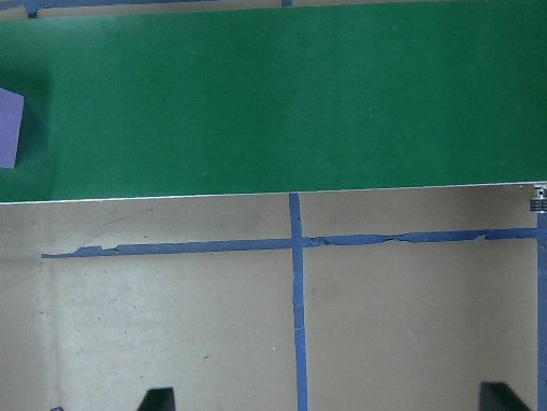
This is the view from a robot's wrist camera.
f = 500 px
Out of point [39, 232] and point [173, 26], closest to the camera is point [173, 26].
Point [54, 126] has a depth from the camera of 415 mm.
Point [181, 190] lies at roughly 411 mm from the camera.
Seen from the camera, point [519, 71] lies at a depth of 401 mm.
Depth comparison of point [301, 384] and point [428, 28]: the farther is point [301, 384].
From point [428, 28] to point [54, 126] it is 315 mm.
